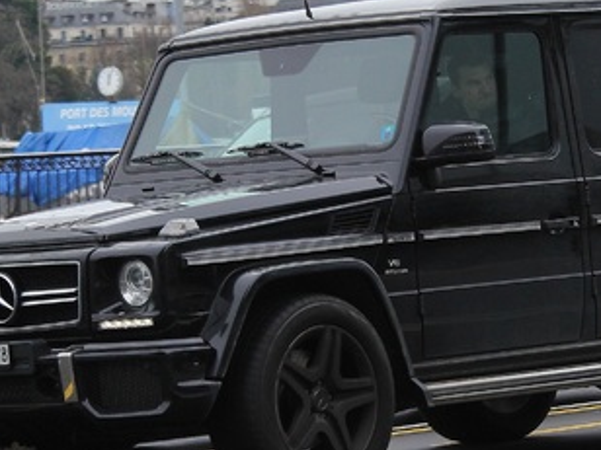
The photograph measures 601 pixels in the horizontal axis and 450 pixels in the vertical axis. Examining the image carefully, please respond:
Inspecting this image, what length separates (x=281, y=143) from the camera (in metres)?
12.5

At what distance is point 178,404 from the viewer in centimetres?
1107

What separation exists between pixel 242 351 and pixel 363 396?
24.7 inches

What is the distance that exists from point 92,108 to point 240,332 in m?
67.3

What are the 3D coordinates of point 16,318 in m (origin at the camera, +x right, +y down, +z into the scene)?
(-1.16, 0.38, 11.47)

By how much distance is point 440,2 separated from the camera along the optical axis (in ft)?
40.8

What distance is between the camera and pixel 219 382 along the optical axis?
11113 millimetres

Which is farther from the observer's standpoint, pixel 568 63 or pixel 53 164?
pixel 53 164

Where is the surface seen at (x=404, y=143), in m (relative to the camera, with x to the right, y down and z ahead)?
(0.45, -0.36, 12.13)

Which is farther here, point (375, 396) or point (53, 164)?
point (53, 164)

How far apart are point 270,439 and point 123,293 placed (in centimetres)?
83

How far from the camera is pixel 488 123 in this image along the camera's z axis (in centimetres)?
1259

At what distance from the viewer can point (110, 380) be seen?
1116 cm

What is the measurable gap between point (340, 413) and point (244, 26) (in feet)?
7.78

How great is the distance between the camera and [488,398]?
12.1 metres

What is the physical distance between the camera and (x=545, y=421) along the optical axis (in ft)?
51.4

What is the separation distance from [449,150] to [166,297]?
62.3 inches

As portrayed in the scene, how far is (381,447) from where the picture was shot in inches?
460

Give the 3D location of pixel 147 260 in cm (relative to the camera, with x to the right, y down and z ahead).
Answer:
(-61, 14, 1116)

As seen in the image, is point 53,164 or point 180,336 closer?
point 180,336

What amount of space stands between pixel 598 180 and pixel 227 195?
6.64 ft
